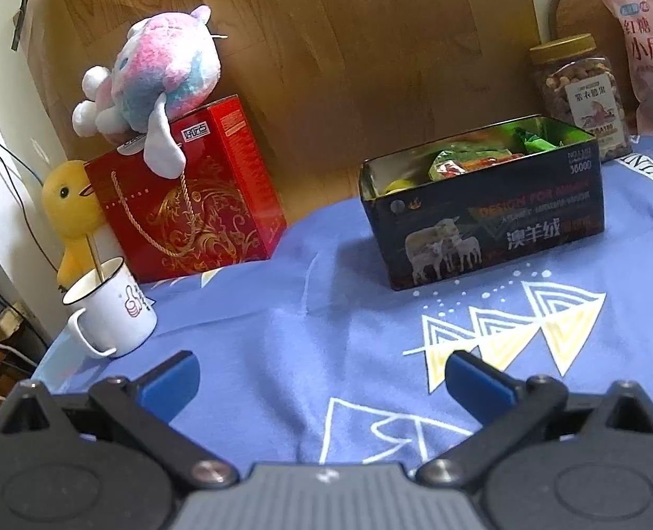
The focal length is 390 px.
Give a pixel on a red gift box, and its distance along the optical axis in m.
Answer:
(191, 207), 0.433 m

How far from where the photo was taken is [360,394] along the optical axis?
23.4 centimetres

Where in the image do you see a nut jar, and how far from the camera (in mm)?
(581, 97), 337 mm

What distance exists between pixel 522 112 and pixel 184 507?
538 mm

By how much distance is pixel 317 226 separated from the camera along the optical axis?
463mm

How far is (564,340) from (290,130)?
415mm

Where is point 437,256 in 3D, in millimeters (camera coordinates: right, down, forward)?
(84, -7, 291)

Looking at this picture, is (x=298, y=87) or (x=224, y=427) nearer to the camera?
(x=224, y=427)

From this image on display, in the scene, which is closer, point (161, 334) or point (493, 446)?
point (493, 446)

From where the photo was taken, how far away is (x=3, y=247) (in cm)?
52.0

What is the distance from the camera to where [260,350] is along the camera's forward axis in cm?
29.8

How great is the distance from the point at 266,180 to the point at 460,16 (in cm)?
32.4

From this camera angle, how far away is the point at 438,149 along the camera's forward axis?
36.9 centimetres

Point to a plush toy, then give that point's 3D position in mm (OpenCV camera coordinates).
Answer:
(154,75), at (-174, -191, 336)

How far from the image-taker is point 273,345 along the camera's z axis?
0.968 ft

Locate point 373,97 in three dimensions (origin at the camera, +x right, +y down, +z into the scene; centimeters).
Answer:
(6.0, -21.2, 46.1)

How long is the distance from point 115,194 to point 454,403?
440 millimetres

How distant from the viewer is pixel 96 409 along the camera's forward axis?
0.250 ft

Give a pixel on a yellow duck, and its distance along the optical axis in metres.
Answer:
(70,212), 0.438 metres

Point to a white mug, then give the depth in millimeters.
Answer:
[112, 312], 355 millimeters

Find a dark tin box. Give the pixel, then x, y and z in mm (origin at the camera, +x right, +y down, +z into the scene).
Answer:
(486, 223), at (119, -31, 274)

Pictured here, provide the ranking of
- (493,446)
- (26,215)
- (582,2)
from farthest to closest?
1. (26,215)
2. (582,2)
3. (493,446)

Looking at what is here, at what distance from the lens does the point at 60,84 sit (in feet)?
1.54
